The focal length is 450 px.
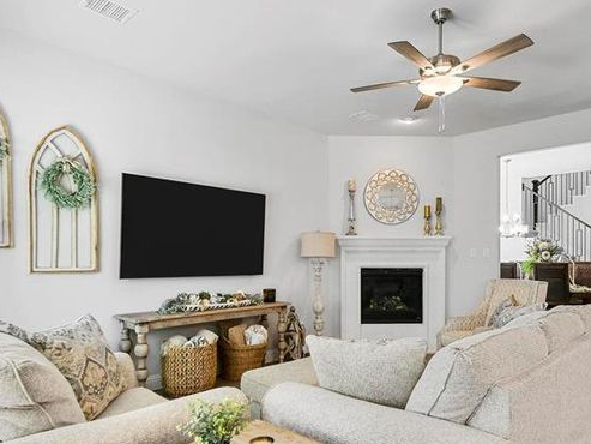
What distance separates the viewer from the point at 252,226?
4730mm

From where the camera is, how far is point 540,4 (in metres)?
2.79

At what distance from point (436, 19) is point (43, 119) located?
2.82 metres

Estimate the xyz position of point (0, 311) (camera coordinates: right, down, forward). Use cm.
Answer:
(-200, 62, 310)

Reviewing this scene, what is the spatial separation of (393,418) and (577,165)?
7.84 metres

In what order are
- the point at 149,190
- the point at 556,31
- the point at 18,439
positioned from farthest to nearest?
the point at 149,190 > the point at 556,31 > the point at 18,439

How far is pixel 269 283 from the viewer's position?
4.93m

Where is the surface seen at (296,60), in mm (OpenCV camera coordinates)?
(24, -1262, 3698)

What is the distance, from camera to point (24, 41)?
338cm

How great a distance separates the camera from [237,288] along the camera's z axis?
464 centimetres

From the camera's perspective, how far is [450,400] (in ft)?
4.68

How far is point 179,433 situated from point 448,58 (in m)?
2.53

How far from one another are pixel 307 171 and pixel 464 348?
4.15m

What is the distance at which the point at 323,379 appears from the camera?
1.82 metres

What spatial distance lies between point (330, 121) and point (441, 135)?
59.2 inches

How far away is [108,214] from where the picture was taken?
3.73m

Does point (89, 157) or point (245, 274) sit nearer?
point (89, 157)

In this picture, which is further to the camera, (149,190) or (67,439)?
(149,190)

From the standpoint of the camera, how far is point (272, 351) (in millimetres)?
4700

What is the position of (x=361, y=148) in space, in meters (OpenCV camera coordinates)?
(0.85, -0.91, 5.74)

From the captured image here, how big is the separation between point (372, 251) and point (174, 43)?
327cm

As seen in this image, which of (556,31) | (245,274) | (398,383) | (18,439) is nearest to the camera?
(18,439)

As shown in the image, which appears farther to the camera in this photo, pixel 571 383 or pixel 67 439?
pixel 571 383
